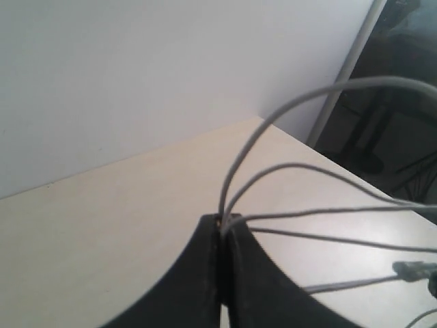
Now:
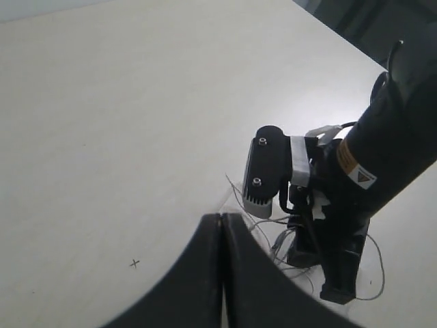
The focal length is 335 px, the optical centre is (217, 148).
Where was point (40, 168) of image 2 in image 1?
[74, 313]
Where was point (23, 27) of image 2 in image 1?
[72, 184]
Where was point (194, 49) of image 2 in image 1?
[210, 190]
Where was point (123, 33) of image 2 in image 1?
[151, 181]
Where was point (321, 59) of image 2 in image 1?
[326, 190]
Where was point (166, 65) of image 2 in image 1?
[185, 207]
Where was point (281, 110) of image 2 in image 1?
[289, 243]
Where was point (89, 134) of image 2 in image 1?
[117, 278]
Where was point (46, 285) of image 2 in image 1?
out of view
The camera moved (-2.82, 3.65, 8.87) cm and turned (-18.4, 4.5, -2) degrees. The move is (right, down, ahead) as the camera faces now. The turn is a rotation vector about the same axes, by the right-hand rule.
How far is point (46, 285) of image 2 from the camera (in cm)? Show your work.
Same point in image 1: out of view, so can't triangulate
Estimated depth ≈ 30.5 cm
